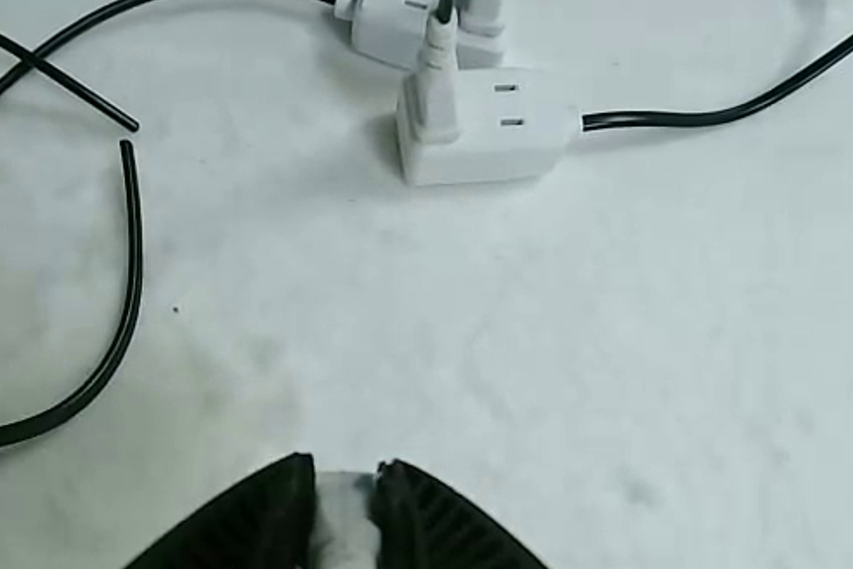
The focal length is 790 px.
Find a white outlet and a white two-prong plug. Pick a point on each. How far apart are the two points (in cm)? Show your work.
White outlet: pixel (494, 130), depth ≈ 23.0 cm
White two-prong plug: pixel (340, 547), depth ≈ 12.0 cm
Difference in the image plane ≈ 10.6 cm
Depth difference = 23.0 − 12.0 = 11.0 cm
Total distance = √(difference in the image plane² + depth difference²) = √(10.6² + 11.0²) = 15.3 cm
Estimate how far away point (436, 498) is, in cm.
12.4
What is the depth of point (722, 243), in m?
0.25
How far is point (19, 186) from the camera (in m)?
0.23
